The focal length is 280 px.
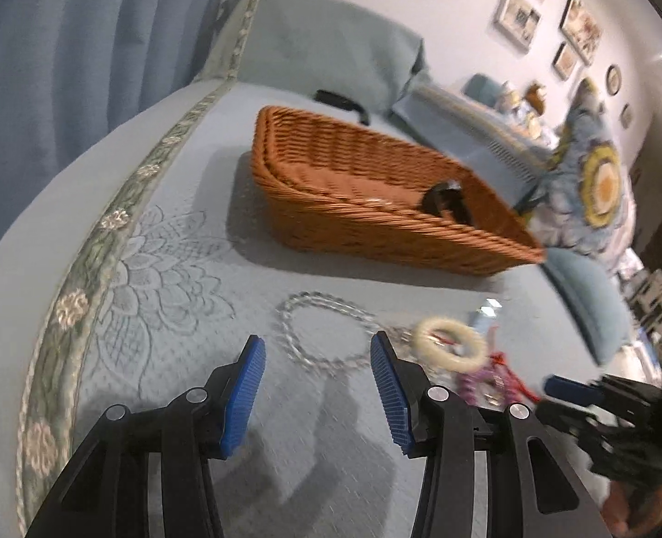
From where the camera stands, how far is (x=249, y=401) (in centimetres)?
8.8

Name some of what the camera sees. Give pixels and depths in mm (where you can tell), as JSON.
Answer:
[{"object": "cream ring bracelet", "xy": [450, 344]}, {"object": "clear bead bracelet", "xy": [324, 335]}, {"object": "black watch", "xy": [446, 199], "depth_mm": 266}, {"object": "flowered cushion", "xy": [595, 187]}, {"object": "brown wicker basket", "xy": [365, 224], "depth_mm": 160}]

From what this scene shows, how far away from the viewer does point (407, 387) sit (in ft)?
0.267

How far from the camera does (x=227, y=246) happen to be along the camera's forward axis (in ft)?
0.617

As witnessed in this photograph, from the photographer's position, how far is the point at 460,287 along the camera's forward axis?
0.807ft

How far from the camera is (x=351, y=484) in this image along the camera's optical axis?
104mm

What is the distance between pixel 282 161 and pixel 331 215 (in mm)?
167

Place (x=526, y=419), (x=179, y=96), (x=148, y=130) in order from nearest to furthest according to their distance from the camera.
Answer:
(x=526, y=419) < (x=148, y=130) < (x=179, y=96)

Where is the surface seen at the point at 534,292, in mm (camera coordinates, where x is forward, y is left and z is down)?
(315, -280, 32)

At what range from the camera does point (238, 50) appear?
0.744m

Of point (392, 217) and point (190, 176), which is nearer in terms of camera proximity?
point (392, 217)

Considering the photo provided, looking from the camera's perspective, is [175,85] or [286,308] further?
[175,85]

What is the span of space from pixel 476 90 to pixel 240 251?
1.519 meters

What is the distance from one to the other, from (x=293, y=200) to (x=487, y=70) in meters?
1.635

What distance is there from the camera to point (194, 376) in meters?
0.118

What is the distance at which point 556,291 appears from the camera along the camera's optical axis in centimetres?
39.2

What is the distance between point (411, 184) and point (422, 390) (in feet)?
1.010

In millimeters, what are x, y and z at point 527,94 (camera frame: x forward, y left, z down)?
(1151, -1198, -1048)
